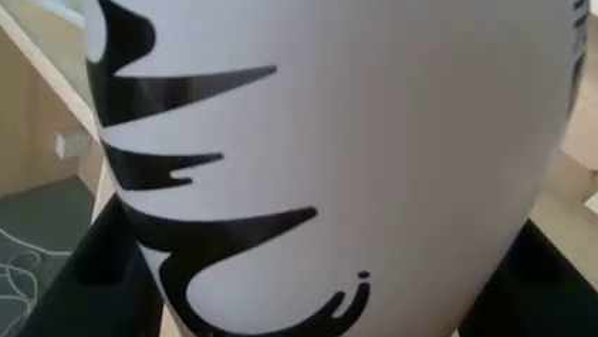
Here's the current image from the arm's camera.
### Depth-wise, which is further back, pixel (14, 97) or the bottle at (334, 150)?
pixel (14, 97)

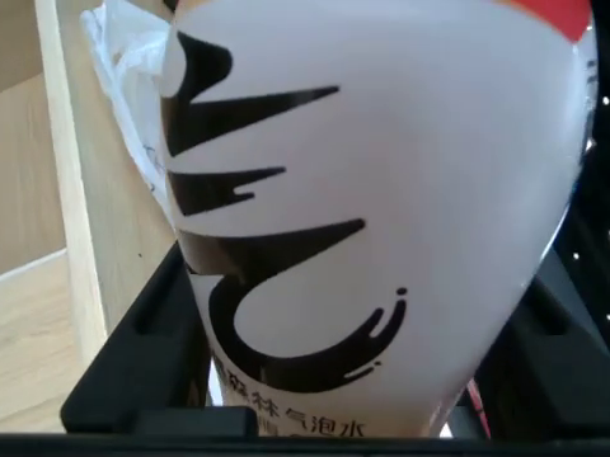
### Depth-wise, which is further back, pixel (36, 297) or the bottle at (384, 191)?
pixel (36, 297)

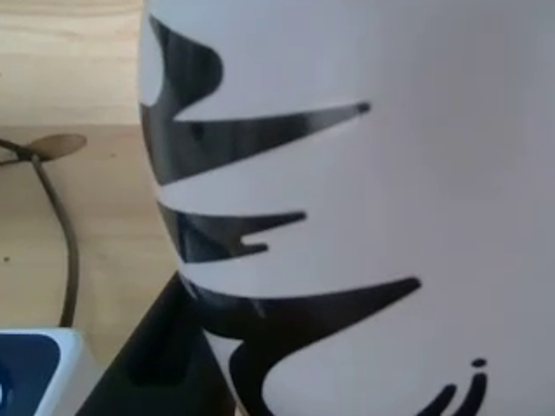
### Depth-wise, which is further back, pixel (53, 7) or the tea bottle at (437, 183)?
pixel (53, 7)

